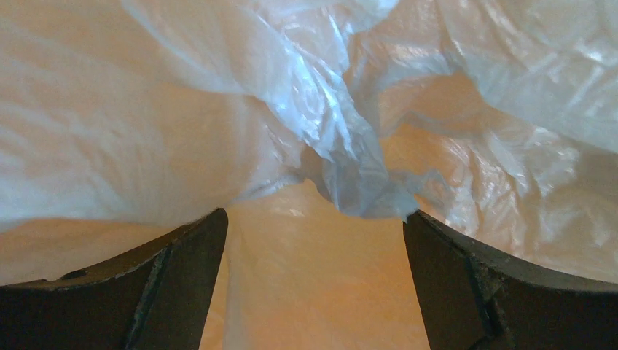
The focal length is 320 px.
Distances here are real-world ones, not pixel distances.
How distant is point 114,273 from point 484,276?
9.1 cm

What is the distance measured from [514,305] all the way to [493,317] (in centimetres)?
1.0

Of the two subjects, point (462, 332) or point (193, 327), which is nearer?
point (462, 332)

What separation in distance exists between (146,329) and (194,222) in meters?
0.047

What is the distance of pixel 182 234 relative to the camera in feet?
0.354

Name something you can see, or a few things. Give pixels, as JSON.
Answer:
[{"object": "trash bag", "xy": [335, 131]}]

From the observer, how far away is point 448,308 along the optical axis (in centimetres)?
10.0

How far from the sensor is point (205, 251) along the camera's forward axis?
0.123 m

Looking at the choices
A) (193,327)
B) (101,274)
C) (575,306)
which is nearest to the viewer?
(575,306)

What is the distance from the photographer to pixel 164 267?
89mm

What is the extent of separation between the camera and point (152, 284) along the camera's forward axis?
8.3 cm

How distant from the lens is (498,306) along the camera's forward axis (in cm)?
7.3

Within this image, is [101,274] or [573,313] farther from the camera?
[101,274]

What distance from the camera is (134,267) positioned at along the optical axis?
8.0cm

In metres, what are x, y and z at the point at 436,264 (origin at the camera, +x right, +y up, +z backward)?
(0.043, -0.031, -0.109)

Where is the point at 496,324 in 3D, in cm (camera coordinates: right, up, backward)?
(4.4, -3.6, -7.4)

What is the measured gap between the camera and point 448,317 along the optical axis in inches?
3.94

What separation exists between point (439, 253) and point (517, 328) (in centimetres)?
4.1
